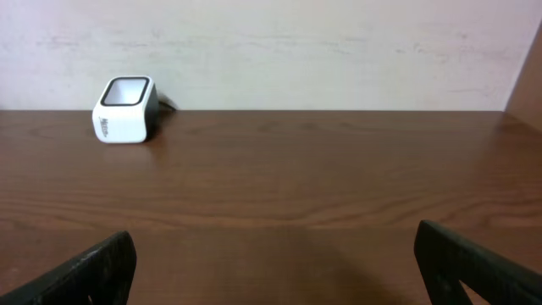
> Estimate the depth separation of point (x=52, y=102) relative to point (x=400, y=218). Measure in centimeters. Format: JSON
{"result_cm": 25.8}
> Estimate the depth separation of point (x=454, y=58) relative to point (x=108, y=203). Measure in centimeters. Format: JSON
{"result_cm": 19.7}
> Estimate the depth separation of point (x=18, y=18) relative to point (x=203, y=210). Measure in centimeters. Format: JSON
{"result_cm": 16.5}
